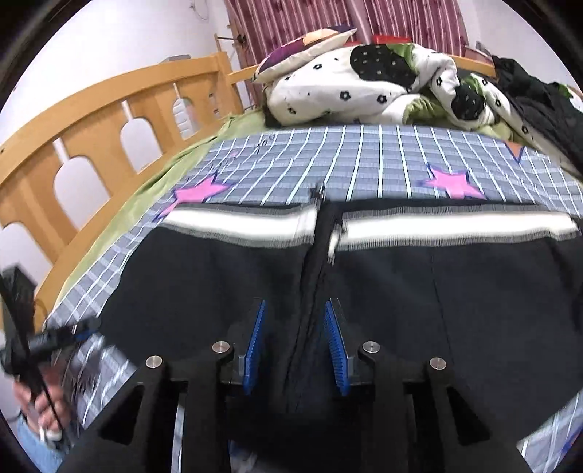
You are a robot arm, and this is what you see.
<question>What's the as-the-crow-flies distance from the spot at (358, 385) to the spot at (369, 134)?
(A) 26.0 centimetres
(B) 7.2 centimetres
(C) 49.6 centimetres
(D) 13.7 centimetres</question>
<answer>C</answer>
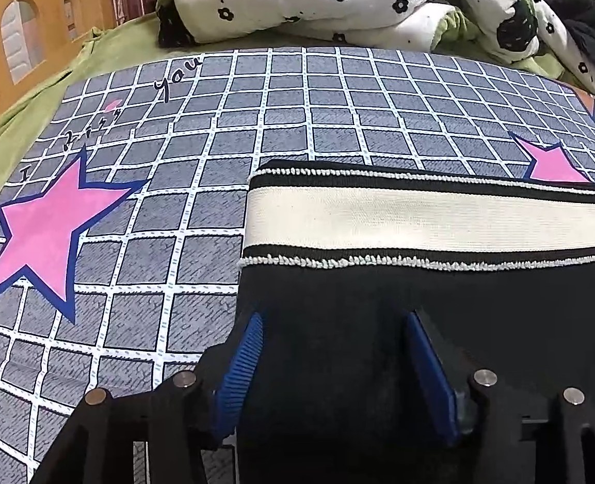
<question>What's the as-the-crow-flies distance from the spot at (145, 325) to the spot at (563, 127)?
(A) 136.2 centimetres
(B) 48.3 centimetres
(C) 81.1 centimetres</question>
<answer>B</answer>
